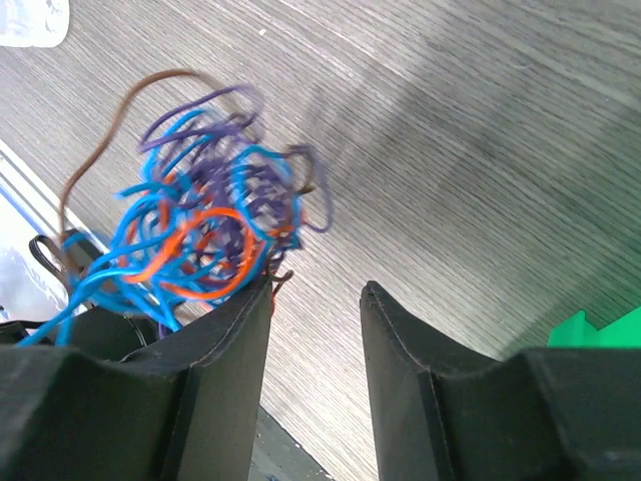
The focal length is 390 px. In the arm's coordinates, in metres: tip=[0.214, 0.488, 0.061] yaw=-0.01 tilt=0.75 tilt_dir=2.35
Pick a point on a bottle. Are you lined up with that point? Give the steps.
Bottle: pixel (30, 22)
Where the gripper would land, going straight down: (366, 251)
Error right in the image ≈ -0.213 m
Error up in the image ≈ 0.106 m
Image right, in the arm's axes = (cos(yaw), sin(yaw)) = (cos(-0.01), sin(-0.01)) = (1.000, -0.010)
Image up, in the arm's axes = (-sin(yaw), cos(yaw)) = (0.010, 1.000)
Move = error right · image right + error up · image up = -0.213 · (1.000, -0.010) + 0.106 · (0.010, 1.000) = (-0.212, 0.108) m
Goal = tip + move = (0.214, 0.488) + (-0.212, 0.108) = (0.002, 0.596) m
Length of the move = √((-0.212)² + 0.108²) = 0.238 m
Lined up (within 0.02 m)? 0.238 ≥ 0.02, so no
